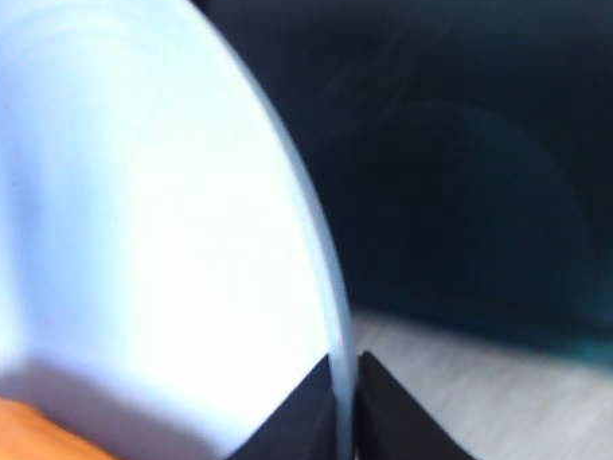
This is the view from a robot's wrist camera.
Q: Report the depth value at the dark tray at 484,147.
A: Roughly 19.3 centimetres from the viewpoint.
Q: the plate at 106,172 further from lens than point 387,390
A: yes
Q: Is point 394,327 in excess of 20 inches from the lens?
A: no
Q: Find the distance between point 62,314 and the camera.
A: Looks like 19.7 centimetres.
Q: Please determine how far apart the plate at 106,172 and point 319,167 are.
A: I'd say 8.4 centimetres.
